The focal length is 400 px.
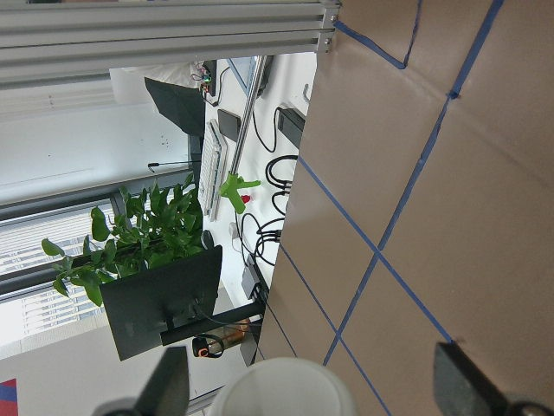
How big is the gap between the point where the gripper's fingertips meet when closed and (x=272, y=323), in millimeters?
936

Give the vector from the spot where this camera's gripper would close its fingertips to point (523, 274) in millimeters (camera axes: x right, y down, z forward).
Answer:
(225, 7, 229)

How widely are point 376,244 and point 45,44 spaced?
0.468 meters

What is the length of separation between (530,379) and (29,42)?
1.971ft

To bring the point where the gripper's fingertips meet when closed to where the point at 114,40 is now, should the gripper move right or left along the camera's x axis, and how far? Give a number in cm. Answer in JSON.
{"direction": "left", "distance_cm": 18.3}

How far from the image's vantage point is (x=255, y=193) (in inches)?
44.42

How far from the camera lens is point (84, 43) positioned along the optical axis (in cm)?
40.9

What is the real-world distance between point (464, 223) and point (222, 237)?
1.164 meters

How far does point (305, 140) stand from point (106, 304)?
669 millimetres

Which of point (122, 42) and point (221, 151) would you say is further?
point (221, 151)

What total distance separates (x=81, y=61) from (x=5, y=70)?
2.76 inches

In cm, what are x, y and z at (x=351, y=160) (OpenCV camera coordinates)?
(10.5, -6.9, 58.8)

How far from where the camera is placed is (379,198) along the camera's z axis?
0.553m

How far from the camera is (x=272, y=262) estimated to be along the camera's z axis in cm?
109.1

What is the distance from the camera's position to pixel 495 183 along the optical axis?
15.45 inches

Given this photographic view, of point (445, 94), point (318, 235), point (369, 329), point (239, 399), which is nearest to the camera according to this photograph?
point (239, 399)

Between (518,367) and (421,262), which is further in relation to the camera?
(421,262)

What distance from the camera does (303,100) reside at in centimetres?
79.7

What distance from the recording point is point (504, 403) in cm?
11.0

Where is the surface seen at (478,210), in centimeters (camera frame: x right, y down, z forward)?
(20.7, 0.2, 41.8)

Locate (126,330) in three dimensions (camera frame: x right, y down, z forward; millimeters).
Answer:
(-427, 345, 1132)

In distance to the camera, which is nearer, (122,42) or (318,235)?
(122,42)

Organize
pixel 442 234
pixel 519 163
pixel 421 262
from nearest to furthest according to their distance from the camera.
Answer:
pixel 519 163 → pixel 442 234 → pixel 421 262

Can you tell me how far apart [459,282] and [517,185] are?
0.142m

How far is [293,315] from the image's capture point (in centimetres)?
92.4

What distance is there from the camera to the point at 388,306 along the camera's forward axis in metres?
0.595

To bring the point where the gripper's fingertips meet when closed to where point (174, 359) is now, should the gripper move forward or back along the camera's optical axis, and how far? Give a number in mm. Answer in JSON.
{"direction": "back", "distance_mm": 26}
